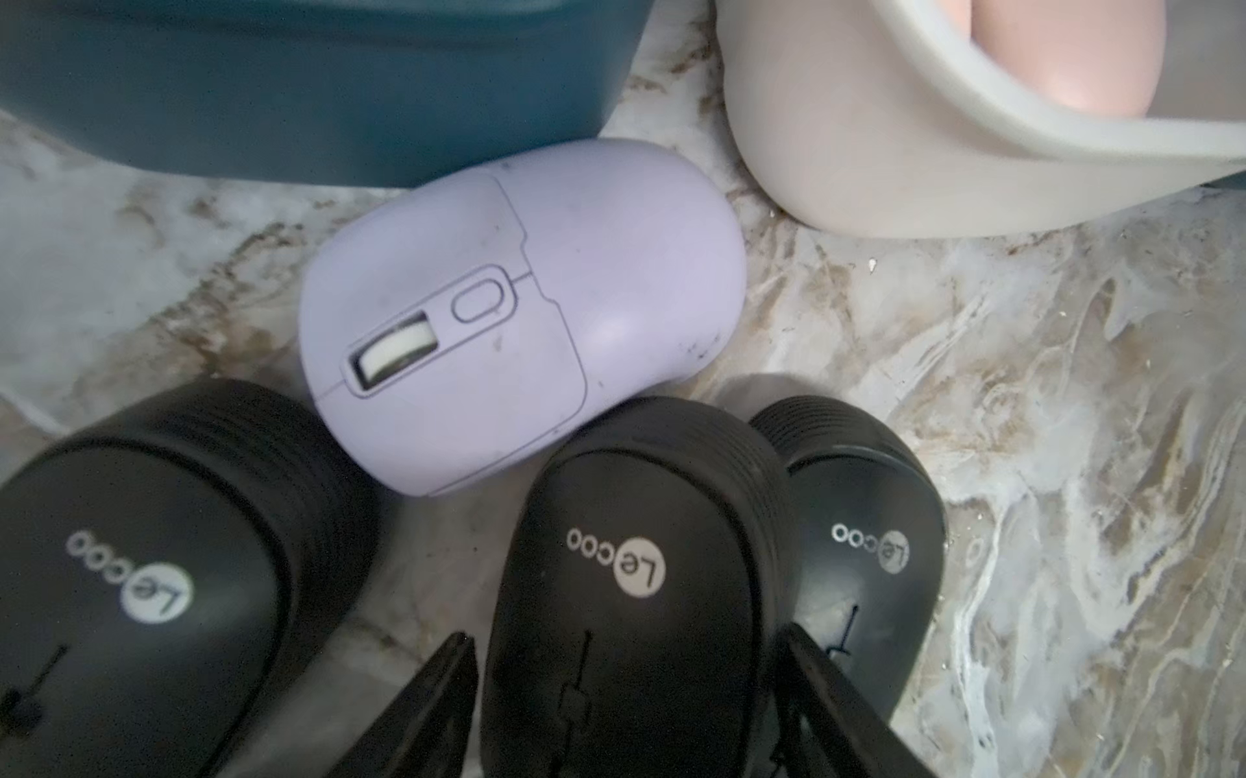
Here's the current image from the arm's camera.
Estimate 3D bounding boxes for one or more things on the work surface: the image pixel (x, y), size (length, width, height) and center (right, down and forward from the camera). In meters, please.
- lavender computer mouse: [460, 329]; [0.098, 0.051, 0.038]; [-0.017, -0.016, 0.101] m

